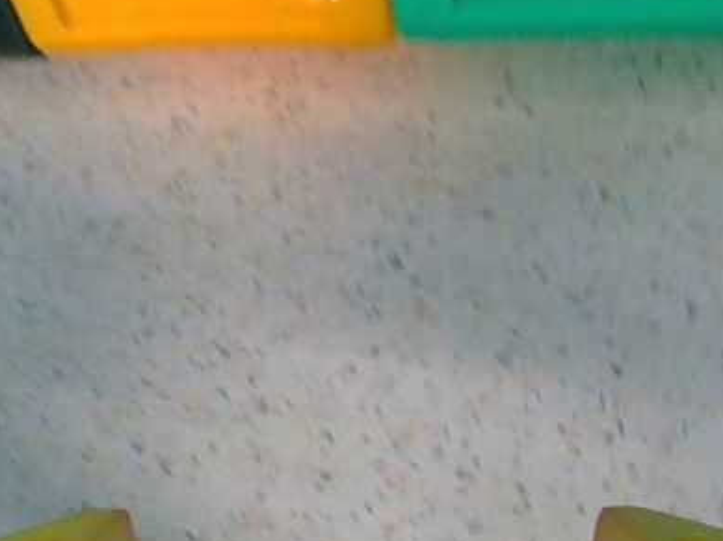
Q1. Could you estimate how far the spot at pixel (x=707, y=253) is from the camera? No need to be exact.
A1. Approx. 18 cm.

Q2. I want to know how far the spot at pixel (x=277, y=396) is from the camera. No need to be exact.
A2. Approx. 21 cm.

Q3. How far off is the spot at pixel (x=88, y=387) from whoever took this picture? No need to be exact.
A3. Approx. 23 cm.

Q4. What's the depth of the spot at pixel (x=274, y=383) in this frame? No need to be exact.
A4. Approx. 21 cm.

